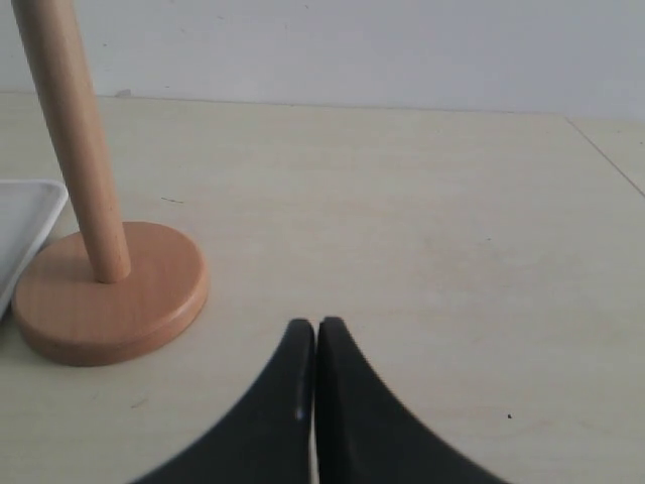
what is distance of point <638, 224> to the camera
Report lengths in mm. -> Around 471 mm
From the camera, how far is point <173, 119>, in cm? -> Around 61.0 cm
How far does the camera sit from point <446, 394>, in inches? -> Around 12.1 in
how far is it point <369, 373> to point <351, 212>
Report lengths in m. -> Around 0.375 m
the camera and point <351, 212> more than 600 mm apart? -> No
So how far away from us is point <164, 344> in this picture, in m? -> Around 0.328 m
